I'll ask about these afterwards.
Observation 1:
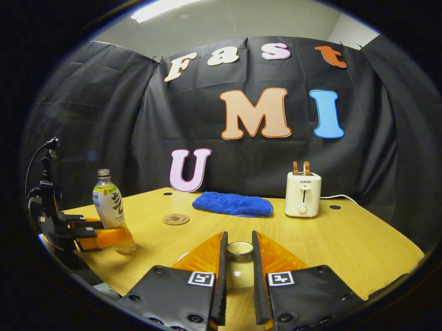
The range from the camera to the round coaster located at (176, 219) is 49.0 cm.
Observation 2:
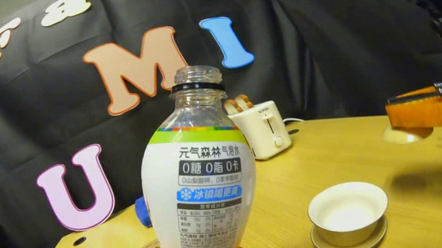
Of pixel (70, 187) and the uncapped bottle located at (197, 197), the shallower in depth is the uncapped bottle located at (197, 197).
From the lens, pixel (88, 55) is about 61.0 cm away.
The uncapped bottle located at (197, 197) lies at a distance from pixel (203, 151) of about 2.2 cm.
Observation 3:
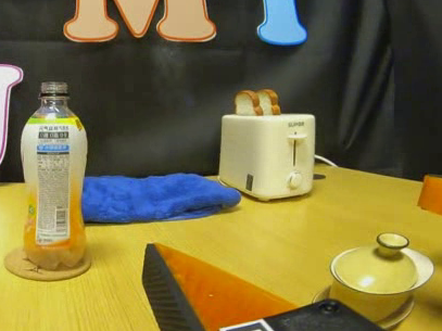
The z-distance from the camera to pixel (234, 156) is 68.8 cm.
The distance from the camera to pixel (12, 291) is 25.0 cm.
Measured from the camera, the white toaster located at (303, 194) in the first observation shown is 46.9 cm away.
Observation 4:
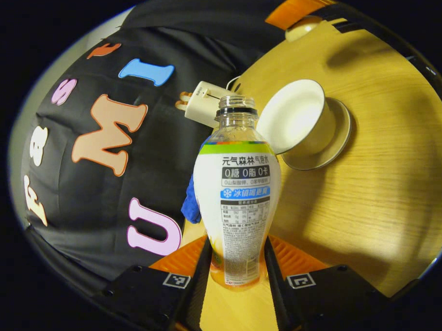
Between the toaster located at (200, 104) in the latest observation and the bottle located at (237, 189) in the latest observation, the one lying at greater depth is the toaster.
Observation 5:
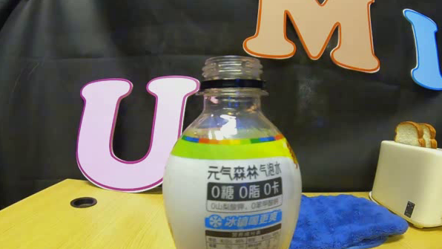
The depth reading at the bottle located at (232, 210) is 7.5 cm.
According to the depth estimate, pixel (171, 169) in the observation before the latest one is 69.4 cm from the camera.
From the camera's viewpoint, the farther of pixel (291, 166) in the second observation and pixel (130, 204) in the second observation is pixel (130, 204) in the second observation.
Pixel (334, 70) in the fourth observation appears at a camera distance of 13.7 cm.
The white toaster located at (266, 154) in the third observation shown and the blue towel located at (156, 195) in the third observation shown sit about 19.6 cm from each other.
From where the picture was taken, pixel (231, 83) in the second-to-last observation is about 80.0 cm away.
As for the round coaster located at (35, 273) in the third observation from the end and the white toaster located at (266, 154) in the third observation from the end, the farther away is the white toaster.
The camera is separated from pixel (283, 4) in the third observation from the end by 90.2 cm.
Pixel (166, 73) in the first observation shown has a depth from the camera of 97.0 cm.
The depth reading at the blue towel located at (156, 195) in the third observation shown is 53.1 cm.
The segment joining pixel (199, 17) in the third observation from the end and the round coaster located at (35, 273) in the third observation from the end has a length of 72.6 cm.
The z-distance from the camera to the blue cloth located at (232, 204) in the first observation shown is 60.4 cm.
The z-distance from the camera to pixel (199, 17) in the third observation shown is 77.4 cm.
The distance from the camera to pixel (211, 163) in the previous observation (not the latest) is 8.6 cm.
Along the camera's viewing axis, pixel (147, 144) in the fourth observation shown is 65.3 cm out.
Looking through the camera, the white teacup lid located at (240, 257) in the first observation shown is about 10.3 cm away.
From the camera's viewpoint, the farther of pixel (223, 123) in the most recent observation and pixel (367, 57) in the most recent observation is pixel (367, 57) in the most recent observation.
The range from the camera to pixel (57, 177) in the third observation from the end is 26.4 cm.
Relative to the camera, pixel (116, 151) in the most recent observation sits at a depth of 51.4 cm.
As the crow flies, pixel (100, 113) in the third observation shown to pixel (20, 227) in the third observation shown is 38.1 cm.
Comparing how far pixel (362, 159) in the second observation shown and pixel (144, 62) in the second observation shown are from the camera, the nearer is pixel (362, 159) in the second observation shown.
